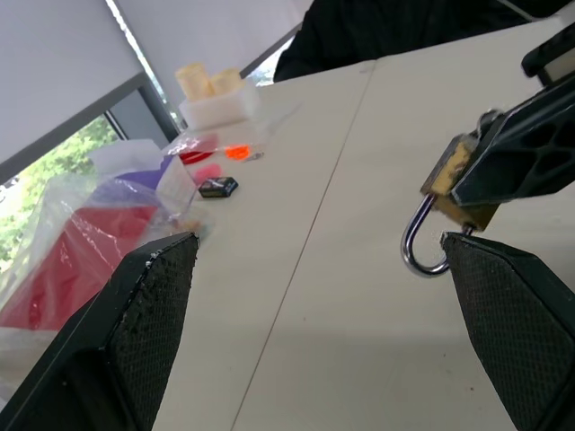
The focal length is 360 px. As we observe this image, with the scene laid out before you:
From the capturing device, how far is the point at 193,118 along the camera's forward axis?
65.8 centimetres

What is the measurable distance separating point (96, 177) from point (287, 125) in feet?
0.95

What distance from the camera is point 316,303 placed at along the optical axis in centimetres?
27.7

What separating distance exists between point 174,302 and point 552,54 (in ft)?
0.49

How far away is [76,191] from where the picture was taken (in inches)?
15.43

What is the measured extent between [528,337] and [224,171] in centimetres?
46.5

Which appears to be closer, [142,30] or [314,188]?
[314,188]

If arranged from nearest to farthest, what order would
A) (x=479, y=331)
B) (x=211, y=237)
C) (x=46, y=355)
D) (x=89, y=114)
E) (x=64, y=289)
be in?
(x=46, y=355)
(x=479, y=331)
(x=64, y=289)
(x=211, y=237)
(x=89, y=114)

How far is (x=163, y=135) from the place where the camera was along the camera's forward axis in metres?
1.02

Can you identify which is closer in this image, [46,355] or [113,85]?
[46,355]

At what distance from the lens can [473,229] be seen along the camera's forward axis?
0.11 meters

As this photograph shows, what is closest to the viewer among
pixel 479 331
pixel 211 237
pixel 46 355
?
pixel 46 355

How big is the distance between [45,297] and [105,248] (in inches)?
2.44

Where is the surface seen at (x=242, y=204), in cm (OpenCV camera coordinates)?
(-5.4, -1.6, 42.3)

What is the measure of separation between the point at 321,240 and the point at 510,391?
0.26 metres

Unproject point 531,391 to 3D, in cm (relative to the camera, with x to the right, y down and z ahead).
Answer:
(4.5, 3.2, 6.5)

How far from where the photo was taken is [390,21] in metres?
0.87

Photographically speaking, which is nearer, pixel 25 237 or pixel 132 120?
pixel 25 237

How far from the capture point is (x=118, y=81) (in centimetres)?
85.4

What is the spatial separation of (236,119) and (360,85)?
225 mm

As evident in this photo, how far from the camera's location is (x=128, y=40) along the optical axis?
89.3cm

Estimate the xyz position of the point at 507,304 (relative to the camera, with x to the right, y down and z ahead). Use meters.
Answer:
(0.045, 0.018, 0.072)

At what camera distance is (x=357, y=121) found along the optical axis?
0.50 m
